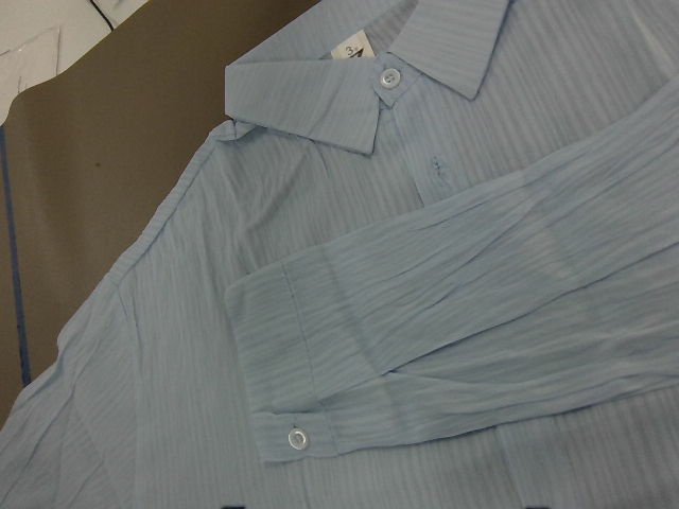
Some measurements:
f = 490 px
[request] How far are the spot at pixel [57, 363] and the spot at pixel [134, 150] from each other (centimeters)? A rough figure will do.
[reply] It comes to 18 centimeters.
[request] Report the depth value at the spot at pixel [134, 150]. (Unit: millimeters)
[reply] I'd say 394 millimeters.
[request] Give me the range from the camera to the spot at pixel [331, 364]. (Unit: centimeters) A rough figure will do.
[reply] Depth: 28 centimeters.
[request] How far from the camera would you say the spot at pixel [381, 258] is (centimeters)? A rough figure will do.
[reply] Roughly 28 centimeters from the viewpoint.
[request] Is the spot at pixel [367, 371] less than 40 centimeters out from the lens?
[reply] Yes
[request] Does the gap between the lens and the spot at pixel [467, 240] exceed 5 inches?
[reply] Yes
